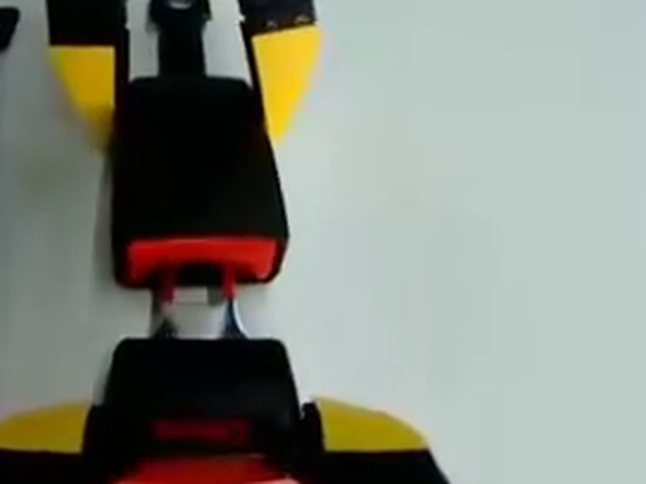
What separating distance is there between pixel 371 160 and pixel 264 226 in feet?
0.251

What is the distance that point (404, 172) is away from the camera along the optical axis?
20.1 centimetres

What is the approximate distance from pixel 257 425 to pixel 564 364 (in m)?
0.128

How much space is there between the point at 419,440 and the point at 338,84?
162 millimetres

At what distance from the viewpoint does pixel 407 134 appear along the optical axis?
212 millimetres

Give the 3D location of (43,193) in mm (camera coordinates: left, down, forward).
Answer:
(96, -16, 155)

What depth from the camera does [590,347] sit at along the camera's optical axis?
0.612 ft

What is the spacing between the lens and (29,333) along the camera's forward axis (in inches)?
5.22

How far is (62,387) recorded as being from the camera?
129mm

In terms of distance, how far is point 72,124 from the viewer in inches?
6.74

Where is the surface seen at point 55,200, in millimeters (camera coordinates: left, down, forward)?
(91, -13, 155)

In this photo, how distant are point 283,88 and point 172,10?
94mm

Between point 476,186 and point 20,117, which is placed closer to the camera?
point 20,117

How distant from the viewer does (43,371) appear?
0.129m

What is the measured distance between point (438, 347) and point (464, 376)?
0.047ft

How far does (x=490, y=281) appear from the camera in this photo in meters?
0.187

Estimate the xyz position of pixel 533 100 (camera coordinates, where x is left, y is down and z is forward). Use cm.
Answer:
(-11.8, -7.1, 25.1)

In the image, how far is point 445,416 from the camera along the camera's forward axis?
6.22 inches

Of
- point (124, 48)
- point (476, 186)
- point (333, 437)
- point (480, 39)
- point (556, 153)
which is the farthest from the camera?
point (480, 39)

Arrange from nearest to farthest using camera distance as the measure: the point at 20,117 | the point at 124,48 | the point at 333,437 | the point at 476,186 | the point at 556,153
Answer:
1. the point at 333,437
2. the point at 124,48
3. the point at 20,117
4. the point at 476,186
5. the point at 556,153

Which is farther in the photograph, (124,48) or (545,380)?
(545,380)

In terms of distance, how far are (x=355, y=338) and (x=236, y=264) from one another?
1.85 inches
